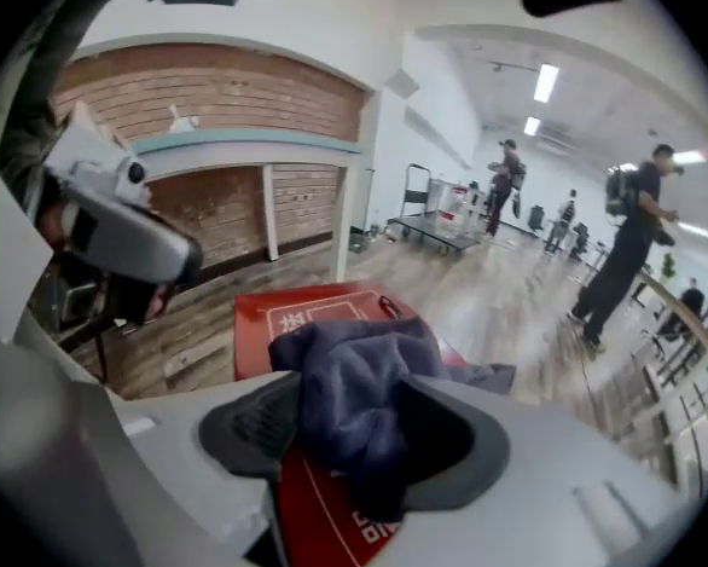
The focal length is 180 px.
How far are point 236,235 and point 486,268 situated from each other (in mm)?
2274

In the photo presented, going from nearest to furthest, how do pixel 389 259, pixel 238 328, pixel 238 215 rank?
1. pixel 238 328
2. pixel 238 215
3. pixel 389 259

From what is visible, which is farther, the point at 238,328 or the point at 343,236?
the point at 343,236

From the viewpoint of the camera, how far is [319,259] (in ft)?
4.683

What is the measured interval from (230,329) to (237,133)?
0.797 metres

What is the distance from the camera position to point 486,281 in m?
1.457

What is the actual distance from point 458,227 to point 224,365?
6.944 ft

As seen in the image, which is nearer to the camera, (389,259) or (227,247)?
(227,247)

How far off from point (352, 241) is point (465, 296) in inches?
44.29

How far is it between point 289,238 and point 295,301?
4.508ft

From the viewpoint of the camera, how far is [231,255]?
1106mm

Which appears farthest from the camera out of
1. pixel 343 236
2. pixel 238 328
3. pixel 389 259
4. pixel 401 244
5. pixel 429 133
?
pixel 429 133

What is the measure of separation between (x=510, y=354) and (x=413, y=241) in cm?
153.5

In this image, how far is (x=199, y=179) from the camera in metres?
0.763

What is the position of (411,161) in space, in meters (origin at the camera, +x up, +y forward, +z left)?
(1.732, 2.251, -0.817)

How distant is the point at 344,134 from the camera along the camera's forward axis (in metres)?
1.333

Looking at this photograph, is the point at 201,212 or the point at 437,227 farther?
the point at 437,227

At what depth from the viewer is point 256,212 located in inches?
44.24

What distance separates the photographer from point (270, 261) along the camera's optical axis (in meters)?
1.313

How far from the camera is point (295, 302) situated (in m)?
0.192

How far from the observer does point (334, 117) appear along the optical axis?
3.839 ft

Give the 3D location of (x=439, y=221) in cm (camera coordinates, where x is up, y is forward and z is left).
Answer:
(64.2, 174.9, -88.6)

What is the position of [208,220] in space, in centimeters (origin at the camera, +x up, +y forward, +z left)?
(38.5, 90.1, 88.4)
